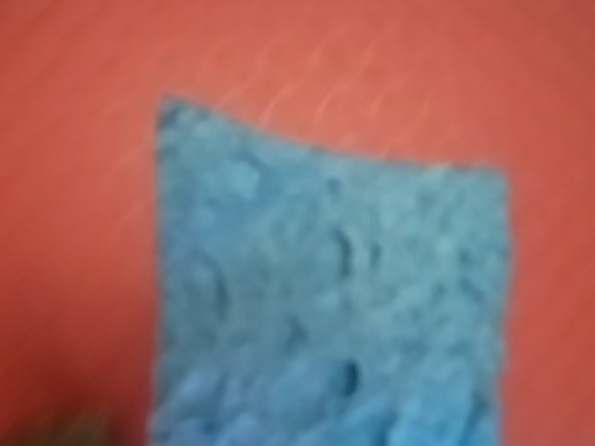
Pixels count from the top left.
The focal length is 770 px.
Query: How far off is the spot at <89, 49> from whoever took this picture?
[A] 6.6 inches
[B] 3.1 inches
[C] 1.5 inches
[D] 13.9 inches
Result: [A]
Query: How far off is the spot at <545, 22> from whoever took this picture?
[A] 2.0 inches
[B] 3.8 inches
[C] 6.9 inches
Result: [C]
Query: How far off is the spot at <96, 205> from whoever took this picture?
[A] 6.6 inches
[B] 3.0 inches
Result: [A]
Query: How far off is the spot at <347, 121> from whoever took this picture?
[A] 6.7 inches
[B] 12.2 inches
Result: [A]
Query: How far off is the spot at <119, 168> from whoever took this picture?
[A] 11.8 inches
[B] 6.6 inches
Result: [B]
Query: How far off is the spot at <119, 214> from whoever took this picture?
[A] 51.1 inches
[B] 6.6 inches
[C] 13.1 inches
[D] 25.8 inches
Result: [B]
